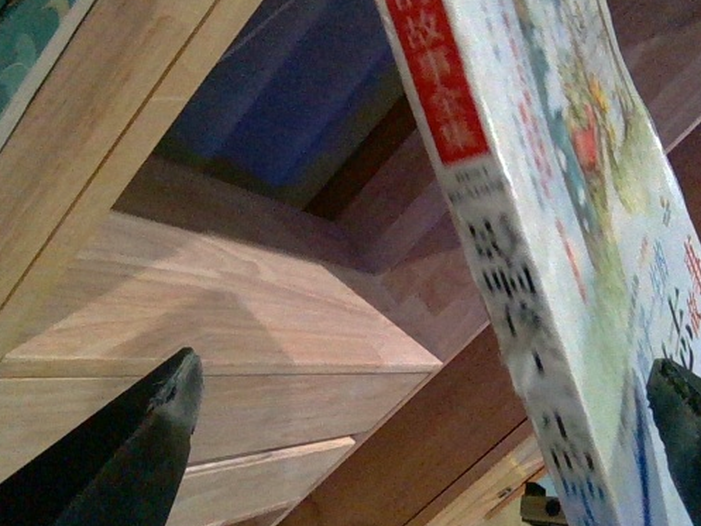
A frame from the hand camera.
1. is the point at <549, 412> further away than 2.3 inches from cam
Yep
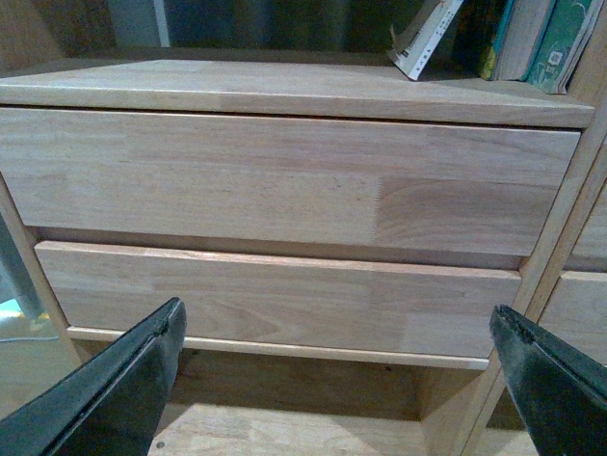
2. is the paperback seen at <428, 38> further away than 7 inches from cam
Yep
